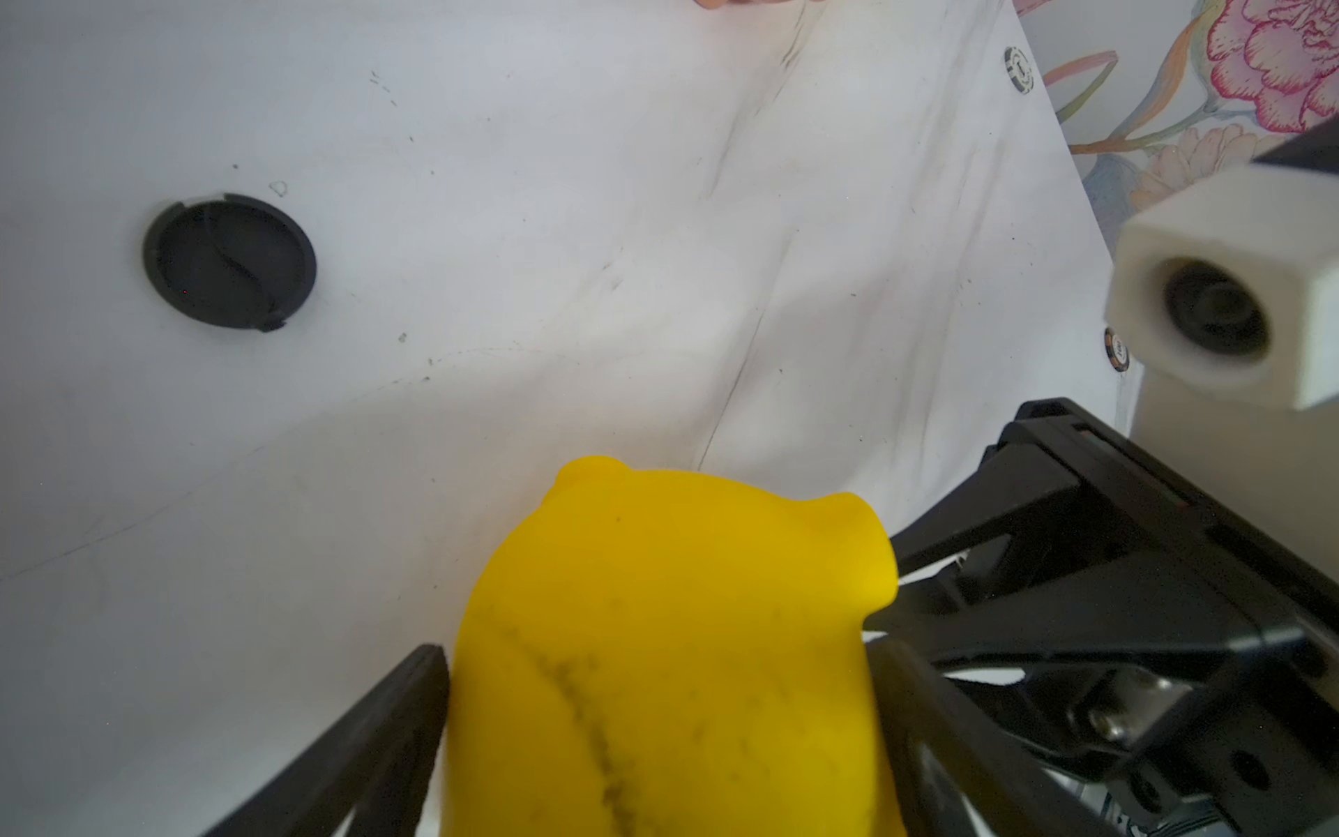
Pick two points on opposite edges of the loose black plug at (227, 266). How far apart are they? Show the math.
True size ~ 3.4 cm
Edge pixels: (208, 323), (250, 198)
Apparent size = sqrt((250 - 208)**2 + (323 - 198)**2) = 132 px
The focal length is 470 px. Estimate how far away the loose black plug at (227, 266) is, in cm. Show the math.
Distance = focal length * true size / apparent size = 470 * 3.4 / 132 = 12.1 cm
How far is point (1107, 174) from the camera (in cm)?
48.9
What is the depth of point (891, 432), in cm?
25.8
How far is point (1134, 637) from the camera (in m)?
0.099
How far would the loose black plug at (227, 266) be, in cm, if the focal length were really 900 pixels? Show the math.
Distance = focal length * true size / apparent size = 900 * 3.4 / 132 = 23.2 cm
